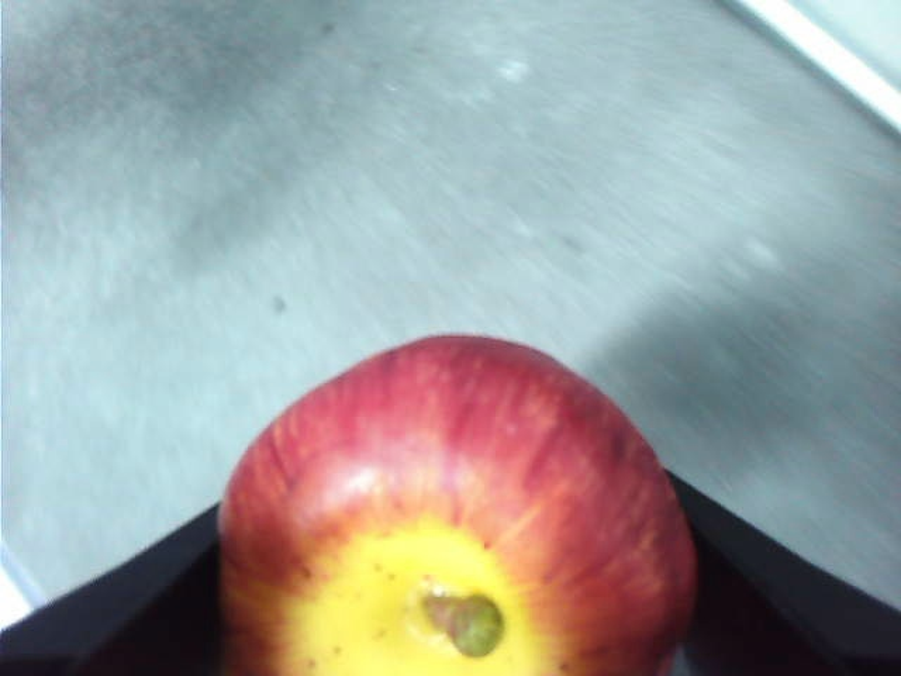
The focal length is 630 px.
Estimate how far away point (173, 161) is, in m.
0.272
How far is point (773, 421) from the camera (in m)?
0.225
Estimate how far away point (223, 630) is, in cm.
8.8
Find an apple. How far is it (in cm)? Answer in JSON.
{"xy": [455, 510], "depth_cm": 7.3}
